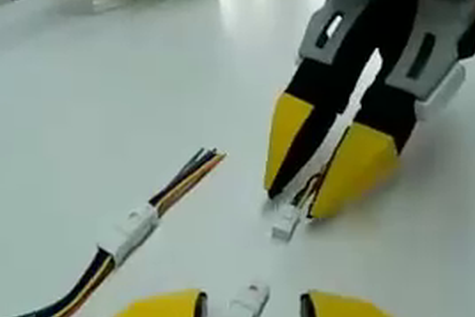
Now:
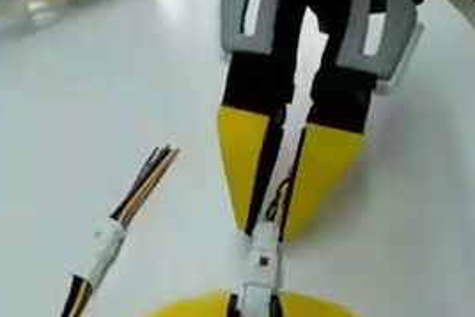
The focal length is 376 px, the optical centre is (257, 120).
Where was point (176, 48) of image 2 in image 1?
[233, 62]
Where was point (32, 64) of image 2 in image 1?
[87, 44]
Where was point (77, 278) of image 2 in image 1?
[102, 252]
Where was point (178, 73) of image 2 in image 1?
[232, 85]
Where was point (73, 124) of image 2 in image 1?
[121, 109]
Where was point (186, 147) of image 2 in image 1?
[232, 155]
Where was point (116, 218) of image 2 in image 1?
[153, 204]
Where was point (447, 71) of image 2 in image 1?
out of view
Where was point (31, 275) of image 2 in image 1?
[52, 238]
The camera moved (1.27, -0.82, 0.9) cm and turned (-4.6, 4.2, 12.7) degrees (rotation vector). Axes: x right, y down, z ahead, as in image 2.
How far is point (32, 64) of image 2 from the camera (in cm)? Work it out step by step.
In image 1: (87, 44)
Lens distortion: too large to triangulate
Depth ≈ 41.2 cm
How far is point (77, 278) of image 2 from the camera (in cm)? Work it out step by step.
In image 1: (102, 252)
Lens distortion: too large to triangulate
Depth ≈ 14.0 cm
